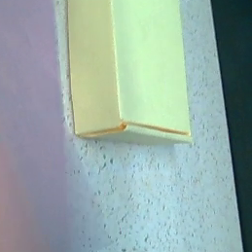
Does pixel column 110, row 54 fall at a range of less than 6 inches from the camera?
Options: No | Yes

No

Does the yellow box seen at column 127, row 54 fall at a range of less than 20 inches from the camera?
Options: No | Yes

Yes

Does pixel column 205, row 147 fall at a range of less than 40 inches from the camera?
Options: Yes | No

Yes

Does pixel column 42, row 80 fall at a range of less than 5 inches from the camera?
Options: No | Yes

No

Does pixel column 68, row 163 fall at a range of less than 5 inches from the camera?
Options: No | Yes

No

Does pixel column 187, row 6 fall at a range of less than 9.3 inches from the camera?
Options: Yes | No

No

